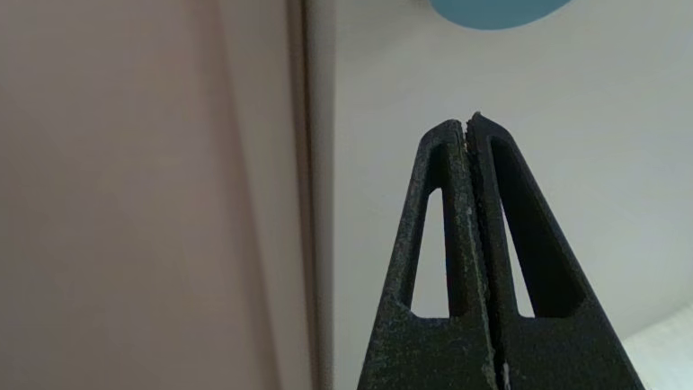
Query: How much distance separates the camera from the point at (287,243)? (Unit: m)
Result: Somewhere near 0.459 m.
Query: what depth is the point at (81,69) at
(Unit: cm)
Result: Around 32.3 cm.
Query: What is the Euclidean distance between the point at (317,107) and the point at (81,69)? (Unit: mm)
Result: About 128 mm apart.
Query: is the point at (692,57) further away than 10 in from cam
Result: yes
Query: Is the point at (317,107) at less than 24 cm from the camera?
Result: no
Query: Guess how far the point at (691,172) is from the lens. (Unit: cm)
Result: Close to 62.8 cm.
